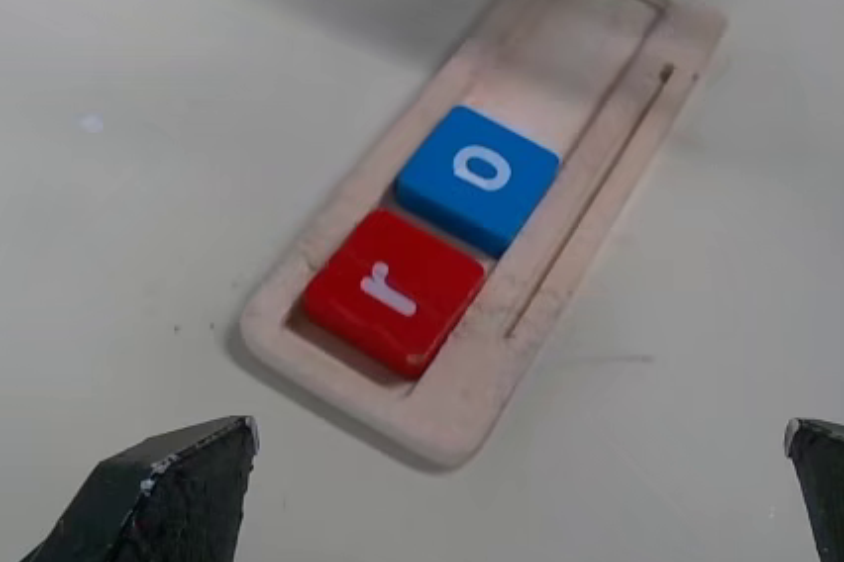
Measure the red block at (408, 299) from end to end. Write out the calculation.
True size ≈ 3.0 cm
Edges: (337, 252), (451, 328)
Size in the image = sqrt((451 - 337)^2 + (328 - 252)^2) = 137 px
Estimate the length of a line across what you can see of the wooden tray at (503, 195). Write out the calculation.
True size ≈ 5.9 cm
Edges: (391, 127), (594, 251)
Size in the image = sqrt((594 - 391)^2 + (251 - 127)^2) = 238 px
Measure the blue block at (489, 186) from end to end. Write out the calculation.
True size ≈ 3.1 cm
Edges: (421, 148), (533, 211)
Size in the image = sqrt((533 - 421)^2 + (211 - 148)^2) = 129 px
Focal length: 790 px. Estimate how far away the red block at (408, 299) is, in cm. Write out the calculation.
Distance from the camera = focal length * true size / size in the image = 790 * 3.0 / 137 = 17.3 cm
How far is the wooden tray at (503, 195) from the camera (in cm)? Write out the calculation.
Distance from the camera = focal length * true size / size in the image = 790 * 5.9 / 238 = 19.6 cm
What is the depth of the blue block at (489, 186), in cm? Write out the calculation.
Distance from the camera = focal length * true size / size in the image = 790 * 3.1 / 129 = 19.0 cm
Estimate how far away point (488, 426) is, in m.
0.17
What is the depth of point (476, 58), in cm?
20.9
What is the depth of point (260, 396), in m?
0.16
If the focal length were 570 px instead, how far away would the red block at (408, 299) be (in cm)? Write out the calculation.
Distance from the camera = focal length * true size / size in the image = 570 * 3.0 / 137 = 12.5 cm
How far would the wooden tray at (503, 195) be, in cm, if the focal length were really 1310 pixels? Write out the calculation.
Distance from the camera = focal length * true size / size in the image = 1310 * 5.9 / 238 = 32.5 cm
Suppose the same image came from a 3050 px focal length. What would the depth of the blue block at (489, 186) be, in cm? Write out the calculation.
Distance from the camera = focal length * true size / size in the image = 3050 * 3.1 / 129 = 73.3 cm
